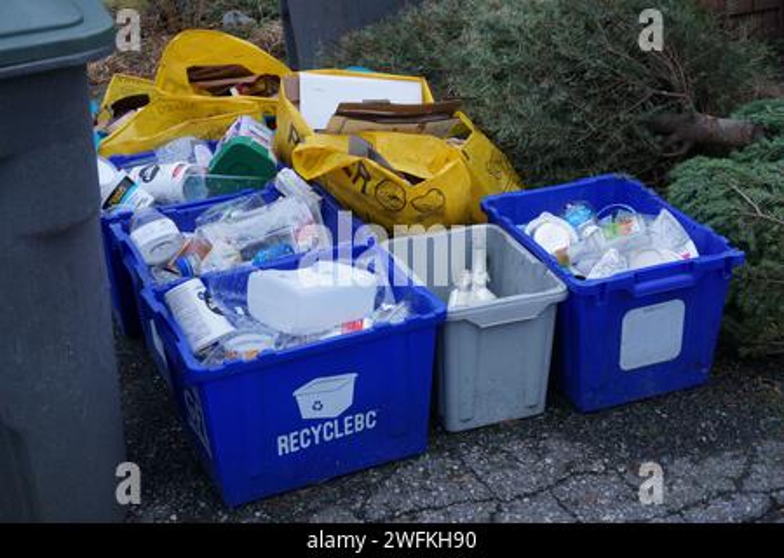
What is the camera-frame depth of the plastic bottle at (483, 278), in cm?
306.4
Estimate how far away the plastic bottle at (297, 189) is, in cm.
334.6
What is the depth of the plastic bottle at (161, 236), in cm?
301.4
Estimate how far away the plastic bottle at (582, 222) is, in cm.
321.7
